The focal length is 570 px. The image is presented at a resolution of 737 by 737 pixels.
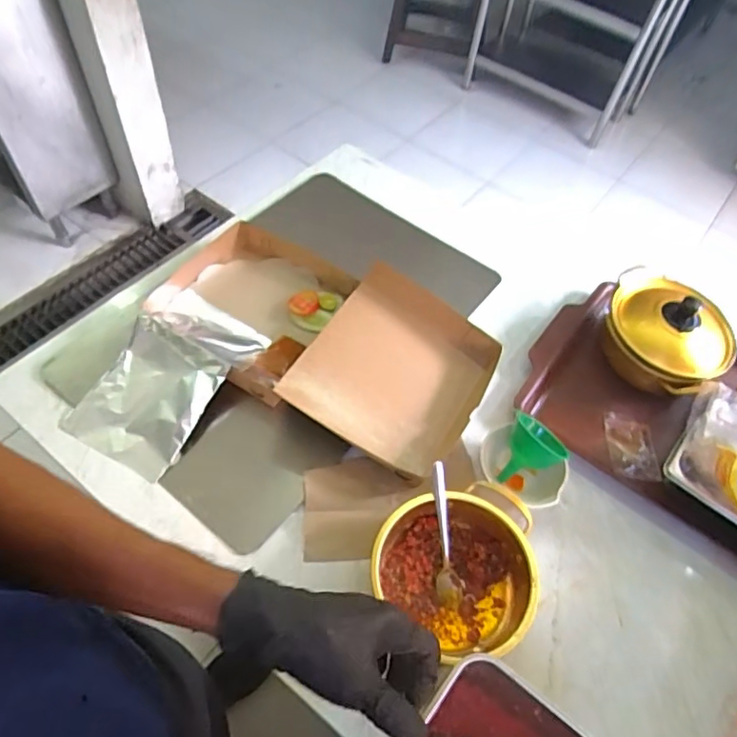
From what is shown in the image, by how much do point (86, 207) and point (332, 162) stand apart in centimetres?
131.3

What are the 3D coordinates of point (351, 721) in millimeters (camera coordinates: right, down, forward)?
(-17, 356, 575)

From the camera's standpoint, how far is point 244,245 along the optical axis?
36.02 inches

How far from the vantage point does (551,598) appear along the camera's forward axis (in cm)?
66.4

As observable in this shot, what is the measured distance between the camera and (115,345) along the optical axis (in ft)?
2.63

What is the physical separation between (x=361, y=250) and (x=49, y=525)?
753mm

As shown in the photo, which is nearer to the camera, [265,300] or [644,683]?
[644,683]

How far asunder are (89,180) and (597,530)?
1808 millimetres

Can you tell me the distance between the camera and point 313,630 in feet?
1.12

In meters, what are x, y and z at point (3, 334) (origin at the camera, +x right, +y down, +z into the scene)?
(-1.156, -0.107, 1.816)

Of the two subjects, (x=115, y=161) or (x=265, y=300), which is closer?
(x=265, y=300)

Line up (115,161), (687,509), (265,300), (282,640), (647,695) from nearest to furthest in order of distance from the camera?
1. (282,640)
2. (647,695)
3. (687,509)
4. (265,300)
5. (115,161)

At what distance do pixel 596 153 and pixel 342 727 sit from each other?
2680mm

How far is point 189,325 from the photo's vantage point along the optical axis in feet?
2.67

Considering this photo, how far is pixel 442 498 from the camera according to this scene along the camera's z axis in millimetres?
650

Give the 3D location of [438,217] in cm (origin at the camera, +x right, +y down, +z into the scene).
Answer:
(16.0, -34.5, 130.6)

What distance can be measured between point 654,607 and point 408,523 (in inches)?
11.93

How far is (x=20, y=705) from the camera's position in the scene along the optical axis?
0.800 ft

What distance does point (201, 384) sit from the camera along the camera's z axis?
74.5cm

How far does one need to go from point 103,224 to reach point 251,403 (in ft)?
5.22

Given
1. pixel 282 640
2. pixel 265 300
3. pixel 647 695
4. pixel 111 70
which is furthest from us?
pixel 111 70

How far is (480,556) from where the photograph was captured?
0.66 meters

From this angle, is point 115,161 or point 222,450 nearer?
point 222,450
